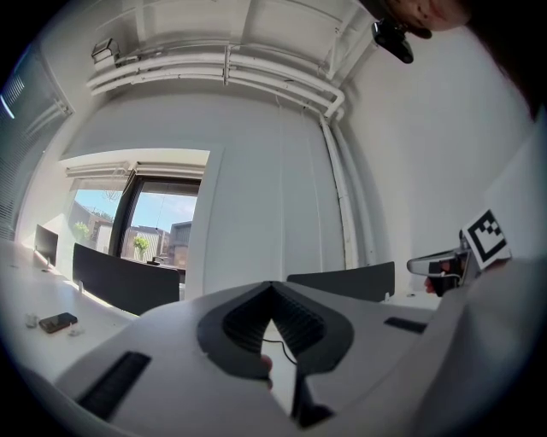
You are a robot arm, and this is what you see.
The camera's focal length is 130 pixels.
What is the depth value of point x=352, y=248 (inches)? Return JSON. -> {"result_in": 33.0}
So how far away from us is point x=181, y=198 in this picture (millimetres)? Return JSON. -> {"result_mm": 928}
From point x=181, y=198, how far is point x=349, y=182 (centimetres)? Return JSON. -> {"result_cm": 157.3}
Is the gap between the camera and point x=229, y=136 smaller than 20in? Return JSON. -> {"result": false}
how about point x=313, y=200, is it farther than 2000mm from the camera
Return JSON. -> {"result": false}
